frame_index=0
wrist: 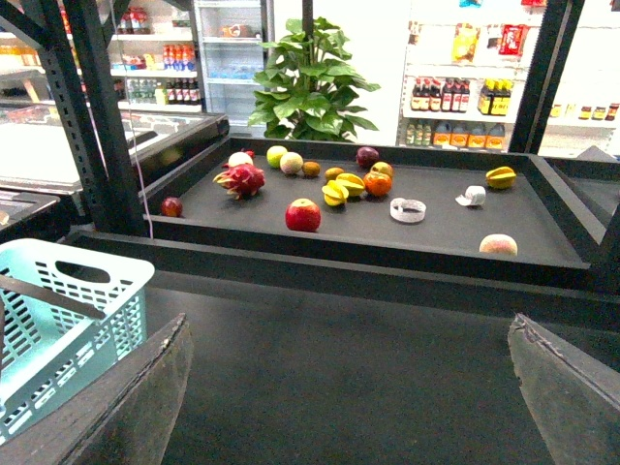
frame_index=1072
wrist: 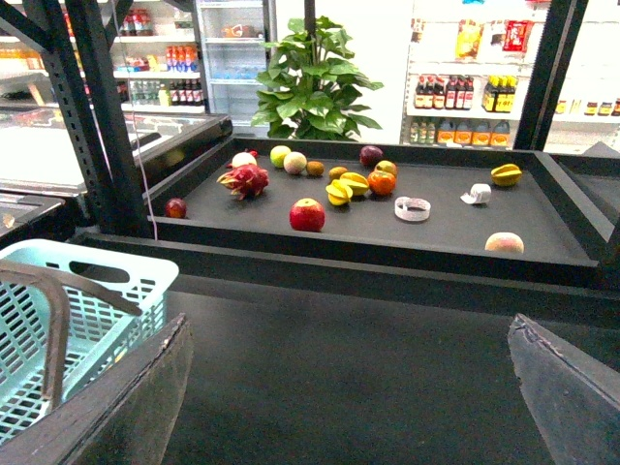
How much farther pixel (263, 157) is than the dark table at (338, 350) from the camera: 88.1 centimeters.
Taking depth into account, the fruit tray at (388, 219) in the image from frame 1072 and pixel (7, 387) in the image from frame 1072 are 87.9 centimeters apart.
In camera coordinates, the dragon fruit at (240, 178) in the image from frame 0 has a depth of 117.8 centimeters.
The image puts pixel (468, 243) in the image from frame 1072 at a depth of 95.3 centimeters.
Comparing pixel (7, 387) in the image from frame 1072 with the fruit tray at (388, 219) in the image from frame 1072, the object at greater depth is the fruit tray at (388, 219) in the image from frame 1072.
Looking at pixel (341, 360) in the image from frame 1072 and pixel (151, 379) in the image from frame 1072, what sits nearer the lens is pixel (151, 379) in the image from frame 1072.
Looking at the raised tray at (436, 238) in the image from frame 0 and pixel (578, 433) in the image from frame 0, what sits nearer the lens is pixel (578, 433) in the image from frame 0.
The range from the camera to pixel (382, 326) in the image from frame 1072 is 71.6 centimeters.
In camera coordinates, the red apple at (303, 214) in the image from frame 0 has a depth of 99.6 centimeters.
